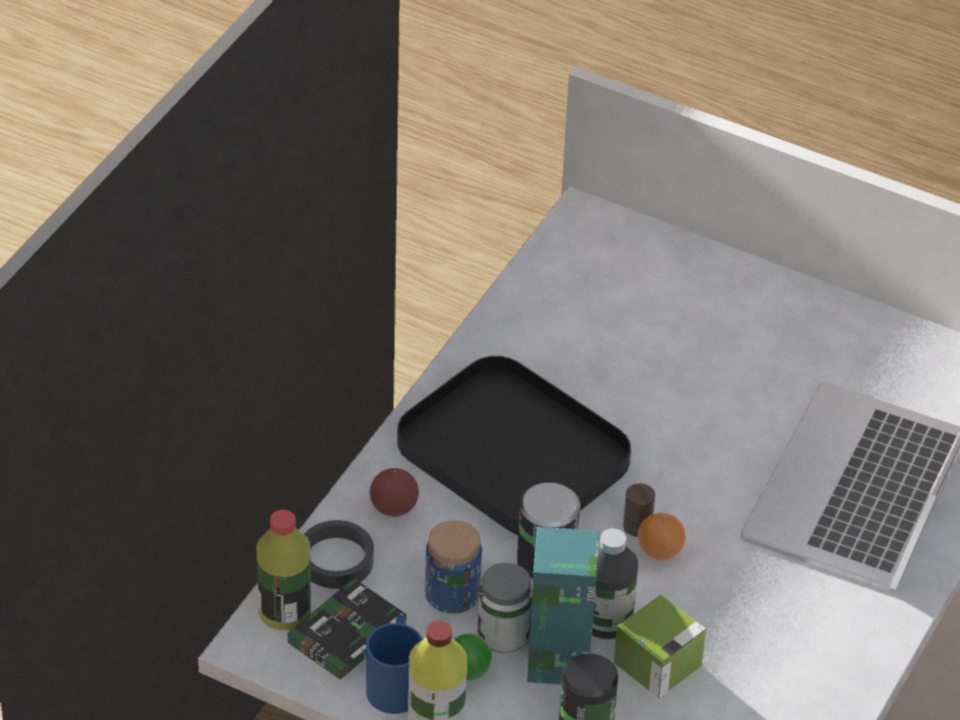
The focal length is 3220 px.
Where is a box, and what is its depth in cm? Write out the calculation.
Position in the image: (659, 646)
Endpoints: (626, 619), (692, 672)
Apparent size = sqrt((692 - 626)**2 + (672 - 619)**2) = 85 px
Real size ~ 10.5 cm
Depth = focal length * real size / apparent size = 3220 * 10.5 / 85 = 397.8 cm
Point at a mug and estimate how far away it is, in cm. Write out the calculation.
Position in the image: (390, 665)
Endpoints: (379, 710), (399, 615)
Apparent size = sqrt((399 - 379)**2 + (710 - 615)**2) = 97 px
Real size ~ 11.5 cm
Depth = focal length * real size / apparent size = 3220 * 11.5 / 97 = 381.8 cm
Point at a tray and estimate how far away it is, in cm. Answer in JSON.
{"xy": [510, 439], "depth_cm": 418.2}
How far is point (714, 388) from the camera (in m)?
4.26
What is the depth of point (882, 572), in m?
4.03
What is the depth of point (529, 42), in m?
6.20
